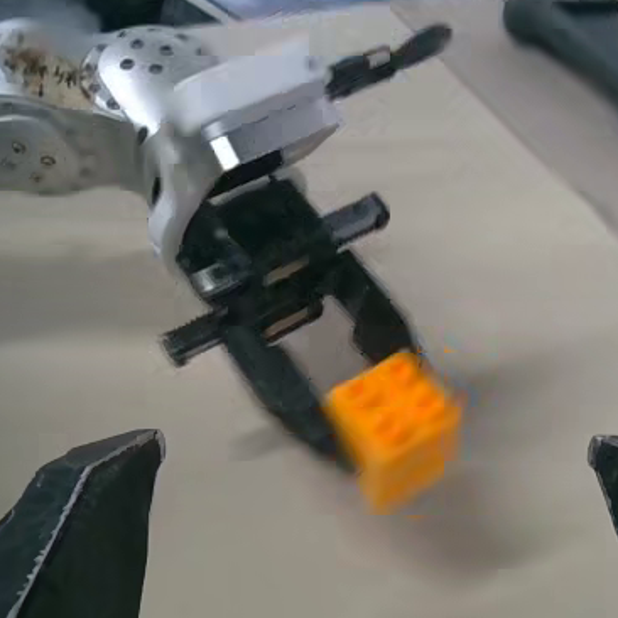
How wide do my fingers need to spread to hold the orange-yellow cube at (x=394, y=417)? Answer in centimetres. Tell me briefly. About 3.8 cm, judging by the image.
